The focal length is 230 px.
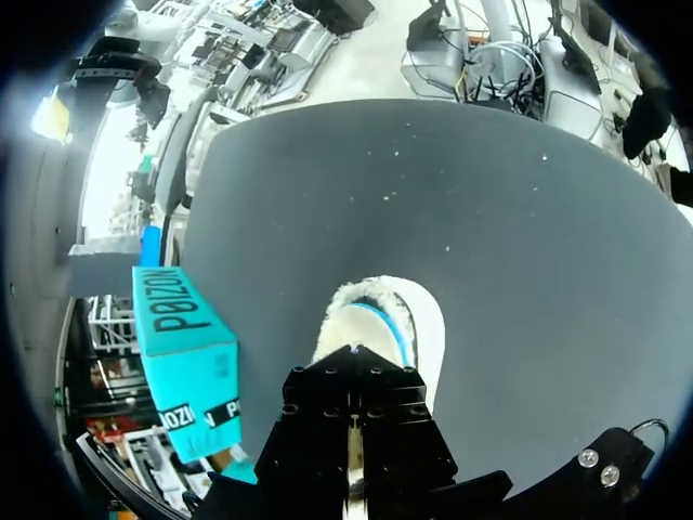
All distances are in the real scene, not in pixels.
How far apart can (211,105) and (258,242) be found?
1107 mm

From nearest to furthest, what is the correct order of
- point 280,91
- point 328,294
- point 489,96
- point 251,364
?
1. point 328,294
2. point 251,364
3. point 489,96
4. point 280,91

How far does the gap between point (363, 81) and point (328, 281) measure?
1.431 meters

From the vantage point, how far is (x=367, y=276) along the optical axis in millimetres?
192

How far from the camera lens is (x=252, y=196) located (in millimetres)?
296

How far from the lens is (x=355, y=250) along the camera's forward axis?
19.9 cm

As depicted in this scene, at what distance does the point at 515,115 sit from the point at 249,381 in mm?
460

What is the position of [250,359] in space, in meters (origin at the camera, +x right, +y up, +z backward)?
(-0.152, -0.137, -0.294)

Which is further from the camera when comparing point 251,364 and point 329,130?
point 251,364

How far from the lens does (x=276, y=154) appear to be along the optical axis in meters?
0.272

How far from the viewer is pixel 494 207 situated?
0.448 feet

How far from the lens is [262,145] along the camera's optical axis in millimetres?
296

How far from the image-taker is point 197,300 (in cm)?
37.4

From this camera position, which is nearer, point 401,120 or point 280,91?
point 401,120

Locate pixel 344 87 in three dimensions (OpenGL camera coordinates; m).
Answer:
(-0.056, 1.158, -1.144)

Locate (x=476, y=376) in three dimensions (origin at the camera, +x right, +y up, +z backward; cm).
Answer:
(9.2, -8.2, -13.8)

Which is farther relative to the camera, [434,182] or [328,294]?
[328,294]

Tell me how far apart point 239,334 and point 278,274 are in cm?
14.0

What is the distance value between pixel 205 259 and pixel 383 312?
42.2cm

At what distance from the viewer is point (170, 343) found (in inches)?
8.86

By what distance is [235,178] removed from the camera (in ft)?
1.108

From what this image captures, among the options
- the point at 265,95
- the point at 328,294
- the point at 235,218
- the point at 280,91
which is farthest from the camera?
the point at 265,95

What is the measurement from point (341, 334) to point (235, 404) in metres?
0.351
